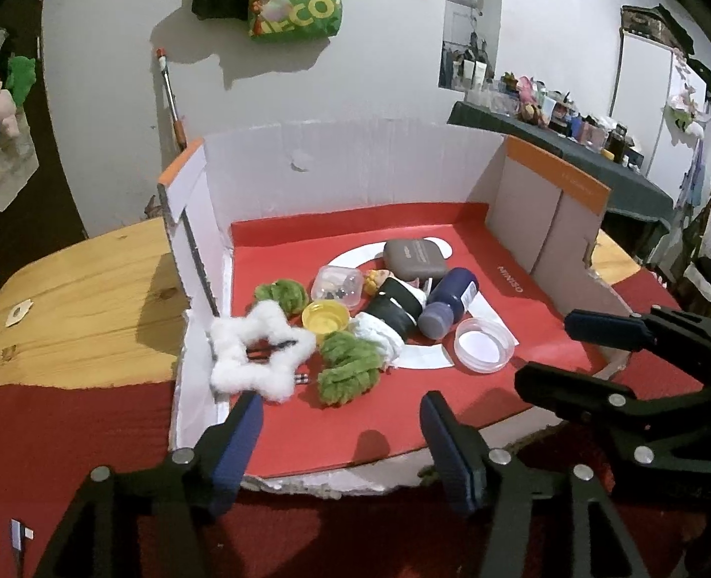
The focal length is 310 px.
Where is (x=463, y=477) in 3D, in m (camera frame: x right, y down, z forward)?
(0.028, 0.047, 0.064)

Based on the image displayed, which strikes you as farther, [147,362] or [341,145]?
[341,145]

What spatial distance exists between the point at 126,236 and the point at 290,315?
27.8cm

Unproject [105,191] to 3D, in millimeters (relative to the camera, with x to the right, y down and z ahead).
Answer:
(-1139, -488, 1017)

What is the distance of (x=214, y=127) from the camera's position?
1034 millimetres

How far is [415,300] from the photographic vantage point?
19.7 cm

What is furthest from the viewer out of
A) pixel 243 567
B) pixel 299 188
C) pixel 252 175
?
pixel 299 188

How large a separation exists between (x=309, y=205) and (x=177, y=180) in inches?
5.51

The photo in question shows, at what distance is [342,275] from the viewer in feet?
0.714

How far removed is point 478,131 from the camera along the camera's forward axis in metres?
0.248

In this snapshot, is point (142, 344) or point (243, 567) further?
point (142, 344)

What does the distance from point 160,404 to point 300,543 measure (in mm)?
115

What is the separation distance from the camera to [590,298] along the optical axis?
0.637 feet

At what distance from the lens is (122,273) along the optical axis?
248 millimetres

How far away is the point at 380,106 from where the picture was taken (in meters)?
1.150

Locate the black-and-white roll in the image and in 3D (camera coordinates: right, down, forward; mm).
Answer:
(393, 309), at (23, 12, 184)

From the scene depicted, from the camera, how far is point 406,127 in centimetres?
23.7

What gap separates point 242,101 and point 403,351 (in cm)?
122.8
